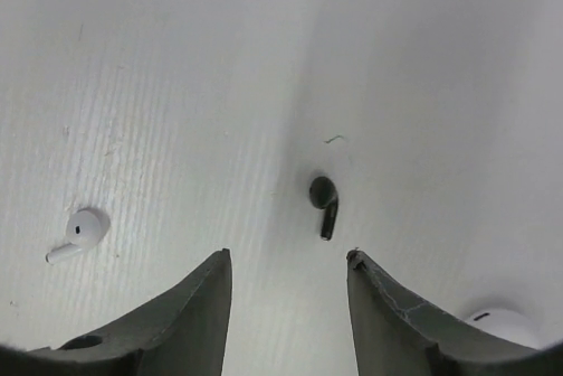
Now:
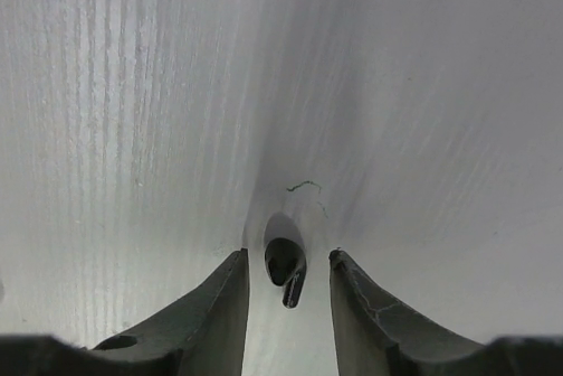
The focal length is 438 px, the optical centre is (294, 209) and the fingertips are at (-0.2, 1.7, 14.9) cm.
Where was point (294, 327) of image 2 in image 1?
[330, 262]
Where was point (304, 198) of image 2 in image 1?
[337, 147]
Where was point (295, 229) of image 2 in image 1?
[330, 172]
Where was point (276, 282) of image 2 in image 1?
[315, 205]
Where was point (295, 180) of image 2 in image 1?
[331, 134]
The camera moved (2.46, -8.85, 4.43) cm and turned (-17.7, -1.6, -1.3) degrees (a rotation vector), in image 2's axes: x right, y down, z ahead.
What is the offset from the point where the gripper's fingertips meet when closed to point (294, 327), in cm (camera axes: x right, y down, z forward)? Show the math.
Same point in image 1: (330, 262)
Lens distortion: small
Corrected for the turn = (330, 262) rotated by (17.7, 1.6, 1.3) degrees = (343, 126)
Disparity in y = 126 - 327 = -201 px
Pixels from centre = 126 - 209 = -83 px
Depth = (focal length * move down - pixels from centre * move ahead) / disparity = (438 * (-8.85) - (-83) * 4.43) / (-201) = (-3876.3 - (-367.69)) / (-201) = -3508.61 / (-201) = 17.5 cm
Right of the camera = (x - centre x) * depth / focal length = (294 - 294) * 17.5 / 438 = 0.0 cm
Down from the camera = (y - centre y) * depth / focal length = (327 - 209) * 17.5 / 438 = 4.7 cm
Offset = (right, down, depth) - fingertips = (0.0, 4.7, 17.5) - (-0.2, 1.7, 14.9) = (0.2, 3.0, 2.6) cm
Would closing now pinch that exact spot? no
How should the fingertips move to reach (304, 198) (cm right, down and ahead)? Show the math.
Same point in image 1: (337, 147)
Lens distortion: small
Corrected for the turn = (337, 147) rotated by (17.7, 1.6, 1.3) degrees = (358, -2)
Disparity in y = -2 - 198 = -200 px
Pixels from centre = -2 - 209 = -211 px
Depth = (focal length * move down - pixels from centre * move ahead) / disparity = (438 * (-8.85) - (-211) * 4.43) / (-200) = (-3876.3 - (-934.73)) / (-200) = -2941.57 / (-200) = 14.7 cm
Right of the camera = (x - centre x) * depth / focal length = (304 - 294) * 14.7 / 438 = 0.3 cm
Down from the camera = (y - centre y) * depth / focal length = (198 - 209) * 14.7 / 438 = -0.4 cm
Offset = (right, down, depth) - fingertips = (0.3, -0.4, 14.7) - (-0.2, 1.7, 14.9) = (0.5, -2.1, -0.2) cm
Would closing now pinch that exact spot? maybe
